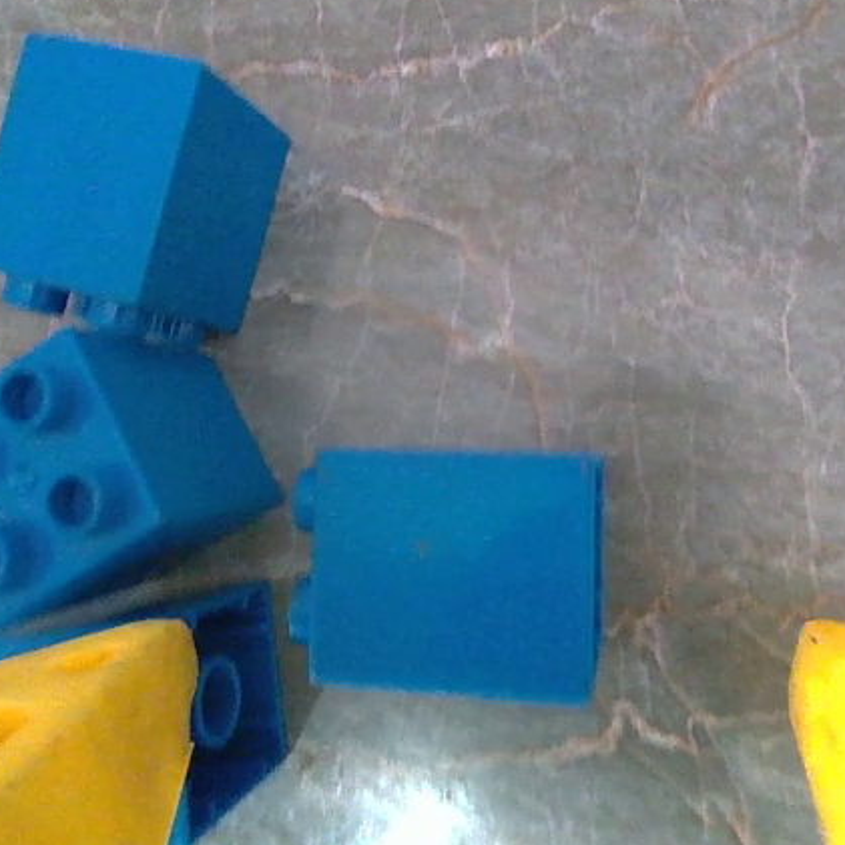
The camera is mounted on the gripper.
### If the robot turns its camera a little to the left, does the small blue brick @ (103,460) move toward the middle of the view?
Yes.

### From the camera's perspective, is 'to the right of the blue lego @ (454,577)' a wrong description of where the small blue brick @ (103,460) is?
Yes.

